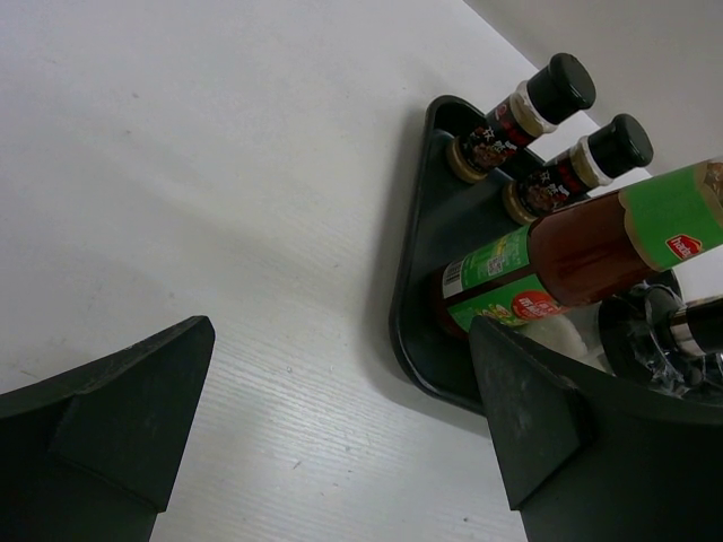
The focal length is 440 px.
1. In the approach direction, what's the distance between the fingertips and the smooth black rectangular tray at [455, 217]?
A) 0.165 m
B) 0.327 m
A)
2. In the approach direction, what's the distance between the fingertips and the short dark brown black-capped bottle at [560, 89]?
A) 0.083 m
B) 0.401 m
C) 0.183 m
C)
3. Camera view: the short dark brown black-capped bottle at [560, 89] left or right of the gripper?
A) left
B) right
B)
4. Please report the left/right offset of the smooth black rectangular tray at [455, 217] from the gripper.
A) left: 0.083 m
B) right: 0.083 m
B)
